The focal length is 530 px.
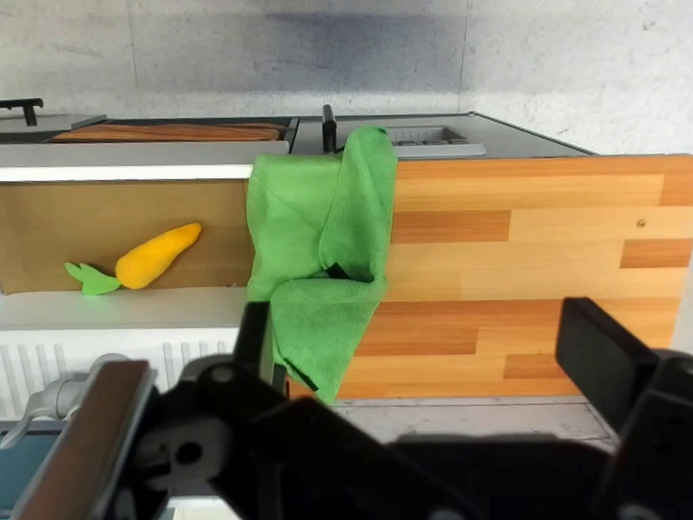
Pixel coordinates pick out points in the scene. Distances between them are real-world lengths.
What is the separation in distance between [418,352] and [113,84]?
31.34 inches

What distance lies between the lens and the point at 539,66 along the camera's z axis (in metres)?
0.972

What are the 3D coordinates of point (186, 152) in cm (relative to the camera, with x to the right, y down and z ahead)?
(-17.0, -11.5, 55.8)

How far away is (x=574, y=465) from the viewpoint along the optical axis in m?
0.092

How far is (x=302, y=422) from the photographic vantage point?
0.091 meters

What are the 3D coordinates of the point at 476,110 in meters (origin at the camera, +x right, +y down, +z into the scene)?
(0.242, -0.278, 0.997)

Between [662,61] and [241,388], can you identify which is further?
[662,61]

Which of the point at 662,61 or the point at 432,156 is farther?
the point at 662,61

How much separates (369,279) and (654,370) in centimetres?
32.9

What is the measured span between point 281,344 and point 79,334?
221 mm

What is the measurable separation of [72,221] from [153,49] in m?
0.505

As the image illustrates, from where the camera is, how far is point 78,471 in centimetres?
8.4

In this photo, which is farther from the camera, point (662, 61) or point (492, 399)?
point (662, 61)

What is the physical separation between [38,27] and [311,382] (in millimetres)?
869

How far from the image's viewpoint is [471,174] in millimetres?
471

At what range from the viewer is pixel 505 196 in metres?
0.477

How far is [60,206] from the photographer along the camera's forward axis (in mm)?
577

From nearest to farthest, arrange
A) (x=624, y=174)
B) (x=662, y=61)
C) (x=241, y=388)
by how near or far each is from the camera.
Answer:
(x=241, y=388) → (x=624, y=174) → (x=662, y=61)

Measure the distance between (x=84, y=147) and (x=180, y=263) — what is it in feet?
0.549

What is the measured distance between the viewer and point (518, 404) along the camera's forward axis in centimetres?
54.0

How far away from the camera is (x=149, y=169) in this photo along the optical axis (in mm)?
488

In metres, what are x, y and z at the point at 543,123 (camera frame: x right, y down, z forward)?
(0.371, -0.256, 1.012)

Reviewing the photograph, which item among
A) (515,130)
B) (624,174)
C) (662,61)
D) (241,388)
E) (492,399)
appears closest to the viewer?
(241,388)
